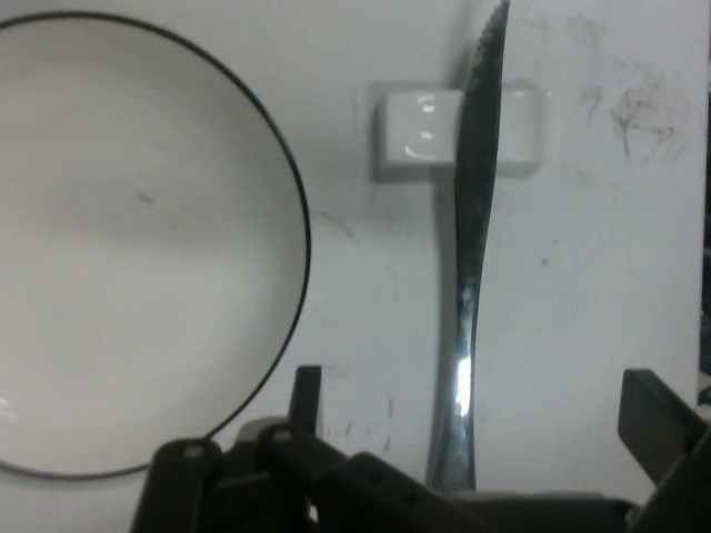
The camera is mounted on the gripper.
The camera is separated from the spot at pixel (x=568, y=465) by 0.307 m.
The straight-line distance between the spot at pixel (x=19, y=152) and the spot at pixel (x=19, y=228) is 0.032 m.
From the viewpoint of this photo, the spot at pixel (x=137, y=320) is 0.290 m away.
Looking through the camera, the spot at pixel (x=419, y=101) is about 0.279 m away.
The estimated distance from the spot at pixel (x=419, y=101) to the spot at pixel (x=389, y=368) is 0.117 m.
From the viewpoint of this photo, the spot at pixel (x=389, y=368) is 0.300 m away.
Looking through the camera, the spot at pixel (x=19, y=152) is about 0.283 m away.
